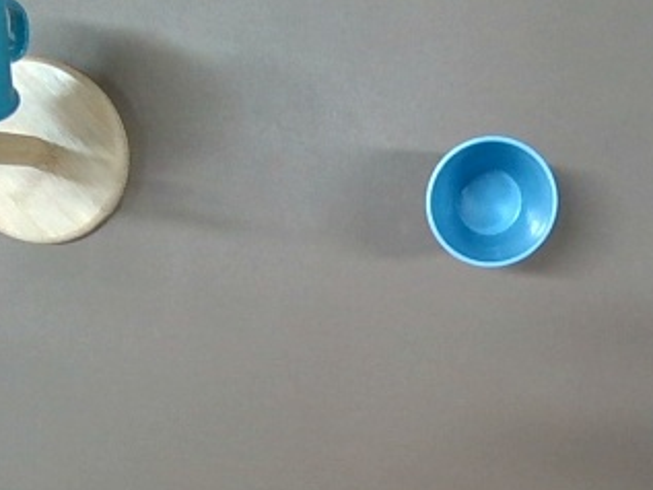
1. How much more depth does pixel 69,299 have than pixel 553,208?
5.4 inches
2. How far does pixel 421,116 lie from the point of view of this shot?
23.3 inches
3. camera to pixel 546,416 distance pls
23.2 inches
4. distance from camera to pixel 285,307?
24.4 inches
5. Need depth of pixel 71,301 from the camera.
25.6 inches
